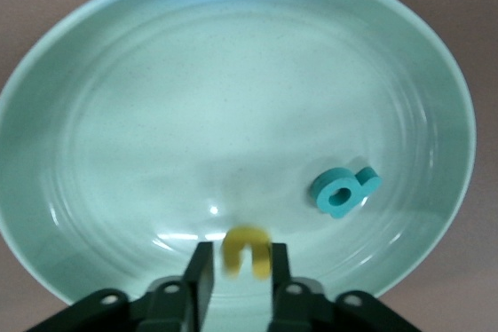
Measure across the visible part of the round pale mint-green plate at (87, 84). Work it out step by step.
Physical span ≈ 18.3 cm
Edge pixels: (2, 233), (455, 63)
Span in pixels = sqrt((455 - 2)^2 + (233 - 63)^2) = 484 px
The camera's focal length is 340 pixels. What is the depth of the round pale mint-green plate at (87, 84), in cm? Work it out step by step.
Depth = focal length * physical span / span in pixels = 340 * 18.3 / 484 = 12.9 cm
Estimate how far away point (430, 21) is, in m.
0.14
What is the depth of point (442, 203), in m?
0.16
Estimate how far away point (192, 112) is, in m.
0.14
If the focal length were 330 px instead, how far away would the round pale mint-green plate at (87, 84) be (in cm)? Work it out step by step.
Depth = focal length * physical span / span in pixels = 330 * 18.3 / 484 = 12.5 cm
